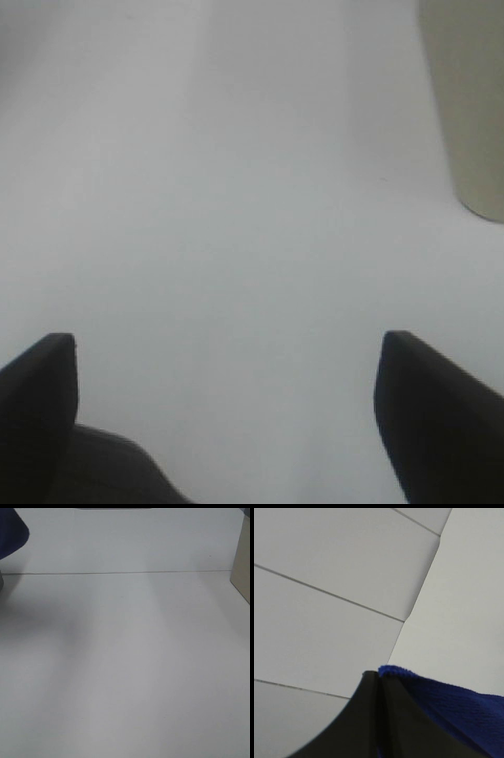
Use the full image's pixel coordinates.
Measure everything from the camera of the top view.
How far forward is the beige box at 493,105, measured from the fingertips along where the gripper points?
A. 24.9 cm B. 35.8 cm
A
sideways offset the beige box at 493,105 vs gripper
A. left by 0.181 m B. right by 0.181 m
B
